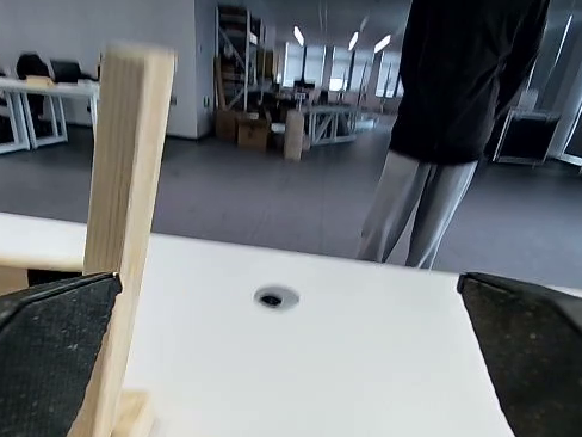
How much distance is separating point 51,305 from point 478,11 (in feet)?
4.362

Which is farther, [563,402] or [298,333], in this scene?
[298,333]

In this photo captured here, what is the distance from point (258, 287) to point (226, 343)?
11.4 cm

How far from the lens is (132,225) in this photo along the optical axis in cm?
15.9

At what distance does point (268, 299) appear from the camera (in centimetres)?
42.9

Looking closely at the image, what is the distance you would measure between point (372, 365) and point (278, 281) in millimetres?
177

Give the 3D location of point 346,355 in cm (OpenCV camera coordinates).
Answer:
(5.5, 13.6, 34.6)

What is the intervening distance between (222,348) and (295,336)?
0.251 ft

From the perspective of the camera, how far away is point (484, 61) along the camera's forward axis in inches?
45.26

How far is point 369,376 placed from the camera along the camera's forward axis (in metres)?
0.321

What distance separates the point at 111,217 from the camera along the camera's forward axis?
151mm

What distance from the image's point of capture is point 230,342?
0.349m

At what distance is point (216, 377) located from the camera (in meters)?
0.302

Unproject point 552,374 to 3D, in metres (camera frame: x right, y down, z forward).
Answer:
(0.046, 0.027, 0.061)

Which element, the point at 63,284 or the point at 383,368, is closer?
the point at 63,284

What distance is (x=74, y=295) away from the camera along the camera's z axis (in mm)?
78

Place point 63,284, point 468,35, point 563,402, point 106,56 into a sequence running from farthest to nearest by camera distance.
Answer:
point 468,35 > point 106,56 > point 63,284 > point 563,402

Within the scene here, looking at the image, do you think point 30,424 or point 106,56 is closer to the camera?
point 30,424

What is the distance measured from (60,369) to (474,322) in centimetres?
9.6

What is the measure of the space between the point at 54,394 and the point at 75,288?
22 mm

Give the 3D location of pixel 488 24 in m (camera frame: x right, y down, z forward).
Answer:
(0.563, -0.547, 1.111)

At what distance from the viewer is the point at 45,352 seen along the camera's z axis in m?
0.068

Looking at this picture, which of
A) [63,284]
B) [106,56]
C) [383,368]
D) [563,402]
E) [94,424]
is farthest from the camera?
[383,368]
